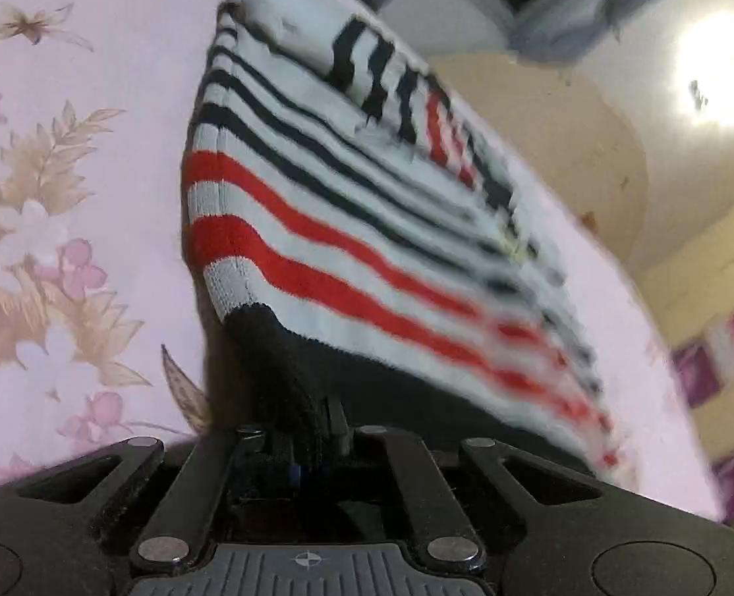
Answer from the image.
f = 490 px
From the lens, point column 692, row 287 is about 272.6 centimeters away.
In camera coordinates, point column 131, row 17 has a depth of 19.2 centimeters.
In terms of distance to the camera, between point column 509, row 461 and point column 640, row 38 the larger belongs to point column 640, row 38.
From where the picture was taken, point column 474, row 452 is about 9.4 centimeters away.
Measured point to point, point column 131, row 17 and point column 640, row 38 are 221.9 centimeters apart.
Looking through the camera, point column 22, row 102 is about 12.5 centimeters away.
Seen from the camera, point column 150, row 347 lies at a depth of 12.5 centimeters.
